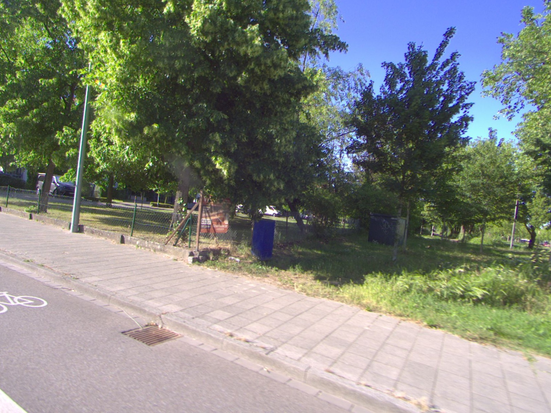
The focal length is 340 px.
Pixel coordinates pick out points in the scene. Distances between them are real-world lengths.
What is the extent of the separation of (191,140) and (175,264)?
2710 millimetres

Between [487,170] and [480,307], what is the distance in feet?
55.9

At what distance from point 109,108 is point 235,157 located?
9.37 ft

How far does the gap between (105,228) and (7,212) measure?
5.28 metres

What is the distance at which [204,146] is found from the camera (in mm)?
7206

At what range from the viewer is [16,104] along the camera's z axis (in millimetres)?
10338

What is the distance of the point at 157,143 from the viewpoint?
7161mm

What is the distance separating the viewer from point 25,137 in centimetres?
1047

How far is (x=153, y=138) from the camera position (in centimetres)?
690

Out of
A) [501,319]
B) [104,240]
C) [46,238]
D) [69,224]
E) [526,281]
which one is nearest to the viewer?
[501,319]

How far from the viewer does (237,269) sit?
7.19 meters

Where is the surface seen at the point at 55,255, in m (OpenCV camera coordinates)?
(-4.38, 0.95, 6.57)

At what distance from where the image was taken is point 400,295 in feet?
20.9

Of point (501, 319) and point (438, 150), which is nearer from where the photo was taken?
point (501, 319)

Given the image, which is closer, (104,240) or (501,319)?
(501,319)

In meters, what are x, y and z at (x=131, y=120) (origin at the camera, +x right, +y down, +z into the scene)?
(-2.83, -1.61, 6.58)

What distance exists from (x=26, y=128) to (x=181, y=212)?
6.08 m

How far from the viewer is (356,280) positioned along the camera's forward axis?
782 cm

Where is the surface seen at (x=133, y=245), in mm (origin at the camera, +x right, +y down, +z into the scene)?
(-3669, 973, 8567)

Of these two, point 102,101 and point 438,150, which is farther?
point 438,150

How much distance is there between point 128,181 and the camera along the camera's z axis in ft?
82.6

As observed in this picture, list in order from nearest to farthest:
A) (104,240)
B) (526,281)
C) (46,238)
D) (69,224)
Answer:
(526,281) → (46,238) → (104,240) → (69,224)

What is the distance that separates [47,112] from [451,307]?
41.0ft
